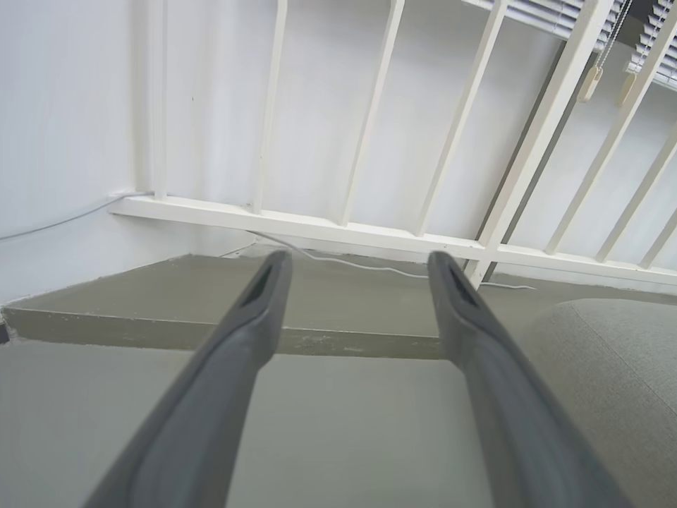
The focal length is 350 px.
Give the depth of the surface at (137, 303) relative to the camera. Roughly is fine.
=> Looks like 0.68m.
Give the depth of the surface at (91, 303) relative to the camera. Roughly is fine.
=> Looks like 0.65m.
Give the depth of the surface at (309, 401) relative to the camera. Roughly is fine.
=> Looks like 0.65m.
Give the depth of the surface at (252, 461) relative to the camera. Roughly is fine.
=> Looks like 0.54m.
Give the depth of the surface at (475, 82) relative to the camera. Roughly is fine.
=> Looks like 0.64m.
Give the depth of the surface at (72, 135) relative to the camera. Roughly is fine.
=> Looks like 0.55m.
